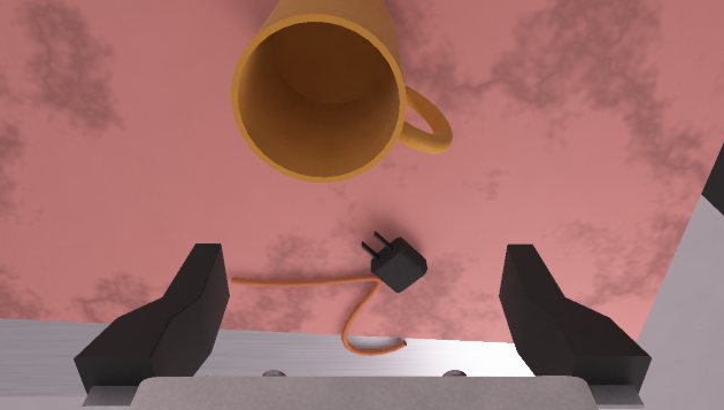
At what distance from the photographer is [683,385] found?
1816 millimetres

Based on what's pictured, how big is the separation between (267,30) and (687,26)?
25.4cm

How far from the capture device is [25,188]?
389 mm

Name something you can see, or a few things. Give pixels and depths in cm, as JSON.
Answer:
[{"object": "charger", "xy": [397, 263], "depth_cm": 39.3}, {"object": "mug", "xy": [329, 85], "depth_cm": 34.5}]

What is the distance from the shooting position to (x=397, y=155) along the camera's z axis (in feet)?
1.223

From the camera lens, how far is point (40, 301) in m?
0.440

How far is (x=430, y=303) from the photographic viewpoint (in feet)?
1.434

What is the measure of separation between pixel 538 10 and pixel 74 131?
30.1cm

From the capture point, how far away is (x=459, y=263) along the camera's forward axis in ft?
1.369

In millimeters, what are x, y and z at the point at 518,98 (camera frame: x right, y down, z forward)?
(100, -68, 352)

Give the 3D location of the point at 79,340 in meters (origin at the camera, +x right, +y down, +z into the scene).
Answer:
(-0.234, 0.113, 0.461)

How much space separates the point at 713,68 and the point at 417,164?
0.191 metres

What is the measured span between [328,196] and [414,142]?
0.132 m

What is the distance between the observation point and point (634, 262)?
0.415 m

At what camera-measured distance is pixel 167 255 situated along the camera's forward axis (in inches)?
16.39
